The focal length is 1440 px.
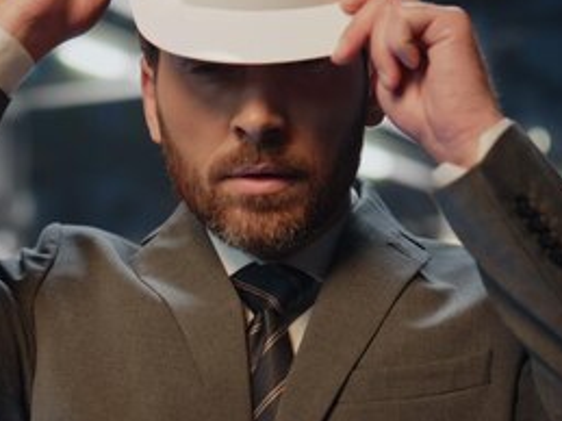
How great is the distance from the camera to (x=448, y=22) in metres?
1.23

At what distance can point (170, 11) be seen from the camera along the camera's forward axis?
1402mm

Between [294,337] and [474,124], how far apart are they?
299 millimetres

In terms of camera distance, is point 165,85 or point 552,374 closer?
point 552,374

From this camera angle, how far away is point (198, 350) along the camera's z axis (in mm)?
1336

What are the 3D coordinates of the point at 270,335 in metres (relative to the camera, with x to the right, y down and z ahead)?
(-0.01, 0.12, 1.37)

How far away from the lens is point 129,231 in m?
11.0

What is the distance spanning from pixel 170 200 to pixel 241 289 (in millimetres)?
9776

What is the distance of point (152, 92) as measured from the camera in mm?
1478

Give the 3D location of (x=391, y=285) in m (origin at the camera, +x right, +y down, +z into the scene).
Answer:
(0.10, 0.07, 1.37)

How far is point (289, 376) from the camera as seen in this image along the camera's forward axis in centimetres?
131

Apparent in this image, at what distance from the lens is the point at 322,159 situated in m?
1.33

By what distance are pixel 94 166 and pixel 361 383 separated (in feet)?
32.4

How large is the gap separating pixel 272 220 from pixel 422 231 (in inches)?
405

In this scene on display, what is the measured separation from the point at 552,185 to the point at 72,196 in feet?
32.5

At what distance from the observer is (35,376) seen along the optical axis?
1390mm

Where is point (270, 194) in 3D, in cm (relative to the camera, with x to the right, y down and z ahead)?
(-1, -1, 131)

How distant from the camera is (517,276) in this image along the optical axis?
118 centimetres

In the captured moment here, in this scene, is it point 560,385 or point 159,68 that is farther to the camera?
point 159,68

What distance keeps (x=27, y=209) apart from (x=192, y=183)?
25.6 feet
